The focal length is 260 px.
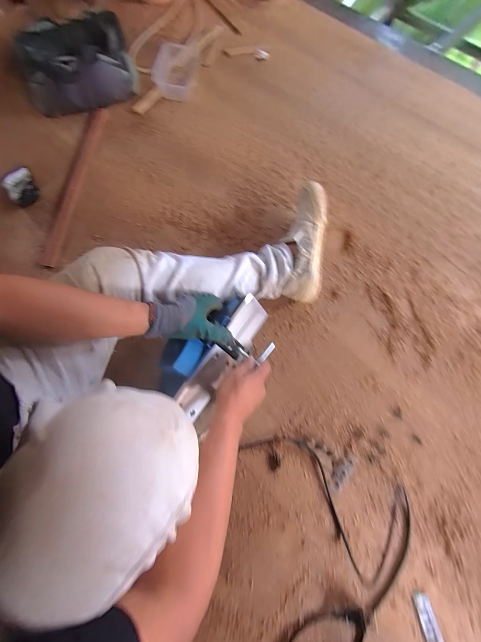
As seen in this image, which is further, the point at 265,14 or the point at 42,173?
the point at 265,14

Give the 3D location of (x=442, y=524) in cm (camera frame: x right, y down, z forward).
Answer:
(38.3, 38.6, 52.9)

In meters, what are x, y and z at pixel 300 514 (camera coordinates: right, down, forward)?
(0.116, 0.380, 0.534)

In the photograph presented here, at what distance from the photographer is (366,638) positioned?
18.78 inches

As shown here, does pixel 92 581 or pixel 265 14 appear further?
pixel 265 14

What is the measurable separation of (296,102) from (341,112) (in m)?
0.140

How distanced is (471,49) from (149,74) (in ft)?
5.838

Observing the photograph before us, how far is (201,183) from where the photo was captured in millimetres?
704

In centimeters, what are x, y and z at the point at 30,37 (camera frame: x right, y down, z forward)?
(-59.9, -80.8, 68.4)

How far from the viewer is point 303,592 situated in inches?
19.92

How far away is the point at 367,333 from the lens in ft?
2.045

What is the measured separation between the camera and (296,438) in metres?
0.568

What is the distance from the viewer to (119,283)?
1.475ft

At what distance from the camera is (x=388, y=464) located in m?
0.557

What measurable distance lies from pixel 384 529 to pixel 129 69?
4.306ft

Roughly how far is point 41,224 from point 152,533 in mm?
826

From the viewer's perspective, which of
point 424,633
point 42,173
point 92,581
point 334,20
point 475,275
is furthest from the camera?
point 334,20

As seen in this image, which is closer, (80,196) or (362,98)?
(80,196)

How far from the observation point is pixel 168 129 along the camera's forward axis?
0.746 m

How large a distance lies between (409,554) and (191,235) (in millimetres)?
816

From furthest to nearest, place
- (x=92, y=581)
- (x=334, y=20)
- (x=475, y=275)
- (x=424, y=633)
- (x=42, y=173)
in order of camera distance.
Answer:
(x=334, y=20) → (x=42, y=173) → (x=475, y=275) → (x=424, y=633) → (x=92, y=581)

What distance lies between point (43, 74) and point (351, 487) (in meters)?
1.282

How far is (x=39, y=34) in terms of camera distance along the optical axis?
0.684 m
